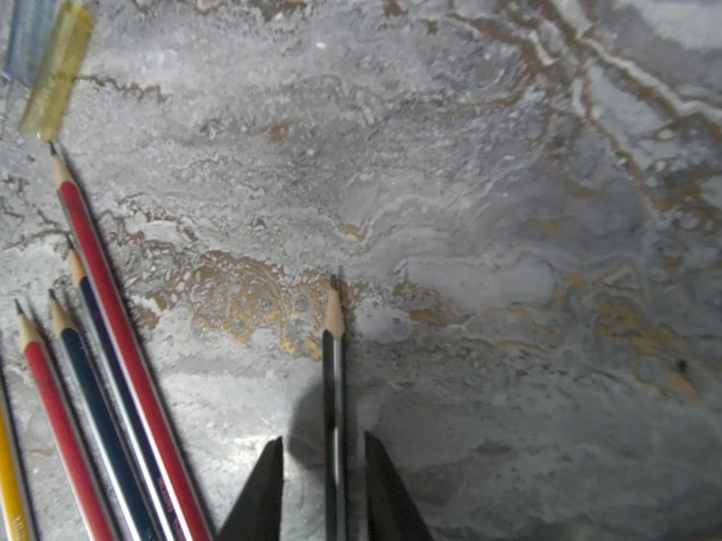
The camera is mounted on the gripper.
Pointing the fingers straight at the black pencil at column 334, row 395 calls for a shift of 1 mm to the right and 12 mm up.
The remaining forward travel before the fingers are even with the black pencil at column 334, row 395 is 12 mm.
